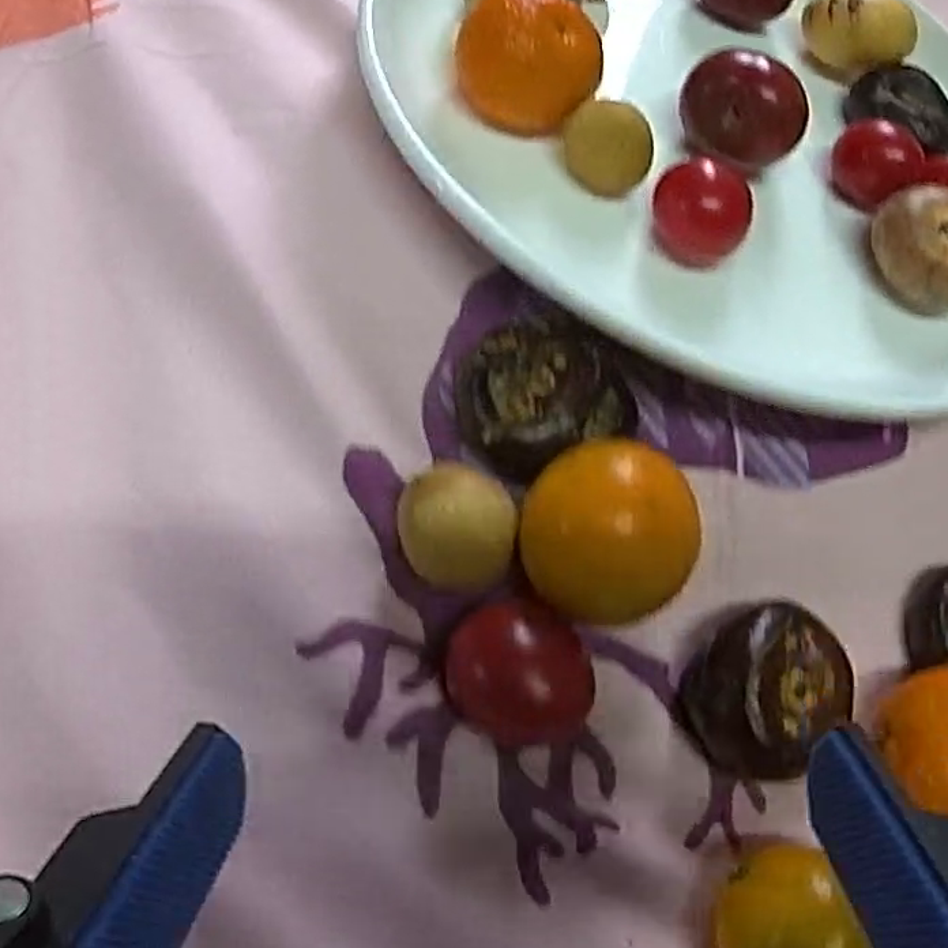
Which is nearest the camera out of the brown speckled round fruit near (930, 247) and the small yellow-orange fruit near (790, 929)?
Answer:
The small yellow-orange fruit.
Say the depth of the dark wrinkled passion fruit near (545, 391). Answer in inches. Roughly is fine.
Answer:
8 inches.
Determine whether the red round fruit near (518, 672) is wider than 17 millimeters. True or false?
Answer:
True.
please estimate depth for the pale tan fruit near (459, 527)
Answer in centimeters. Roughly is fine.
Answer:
18 centimeters.
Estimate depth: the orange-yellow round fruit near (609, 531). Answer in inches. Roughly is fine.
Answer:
7 inches.
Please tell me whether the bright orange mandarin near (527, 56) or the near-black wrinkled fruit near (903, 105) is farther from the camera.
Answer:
The near-black wrinkled fruit.
